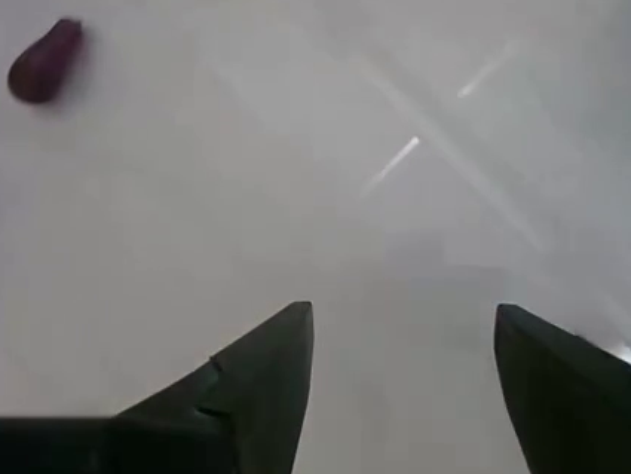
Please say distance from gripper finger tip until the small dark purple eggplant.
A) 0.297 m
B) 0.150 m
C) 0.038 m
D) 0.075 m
A
